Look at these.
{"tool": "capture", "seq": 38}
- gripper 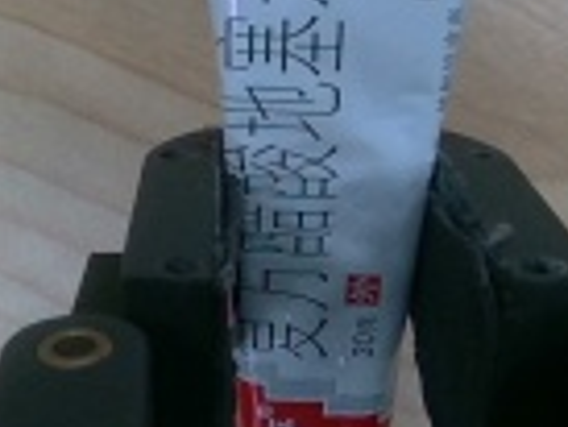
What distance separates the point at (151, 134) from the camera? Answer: Around 124 millimetres
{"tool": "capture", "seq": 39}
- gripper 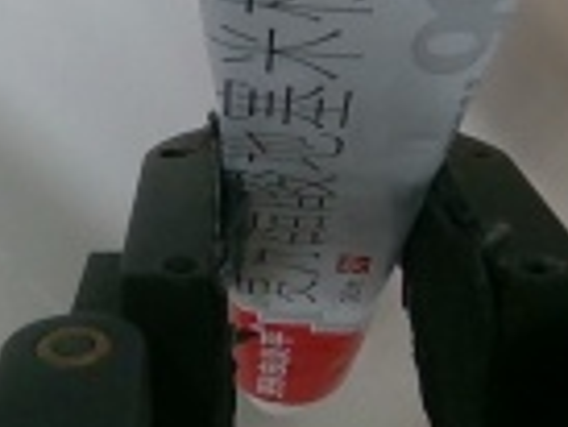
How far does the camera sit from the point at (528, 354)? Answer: Around 79 millimetres
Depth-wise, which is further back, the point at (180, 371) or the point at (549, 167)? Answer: The point at (549, 167)
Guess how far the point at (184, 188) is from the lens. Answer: Around 89 millimetres
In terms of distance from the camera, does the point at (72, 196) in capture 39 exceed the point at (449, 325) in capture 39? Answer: Yes
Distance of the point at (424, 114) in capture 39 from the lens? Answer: Around 83 millimetres
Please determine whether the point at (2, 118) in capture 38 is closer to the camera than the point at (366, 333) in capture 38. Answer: No
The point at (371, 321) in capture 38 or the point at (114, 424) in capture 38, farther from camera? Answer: The point at (371, 321) in capture 38
